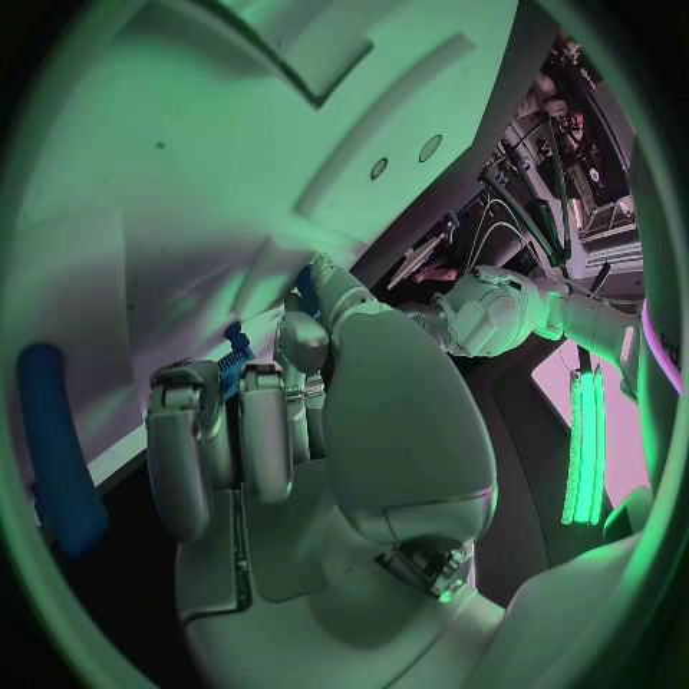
Who is nearer to the camera, the spot at pixel (207, 191) or the spot at pixel (363, 170)? The spot at pixel (207, 191).
Camera distance of the spot at pixel (434, 155)? Answer in millimetres. 114 millimetres.
Please tell me the depth of the spot at pixel (353, 250) as seen from the camera. Answer in millimetres. 179 millimetres.
Where along the depth axis is the spot at pixel (405, 201), counting from the camera? Answer in millimetres. 162 millimetres.
Estimate depth: the spot at pixel (490, 185). Answer in millimetres. 388 millimetres.
What distance is there between the spot at pixel (207, 191) and the spot at pixel (405, 201)? Answer in millimetres. 173 millimetres.
how far is the spot at pixel (490, 185) from the spot at pixel (293, 168) in real life
Answer in millimetres. 640 millimetres.
how far is it the spot at pixel (434, 155) to the spot at pixel (363, 170)
Answer in millimetres. 86 millimetres.
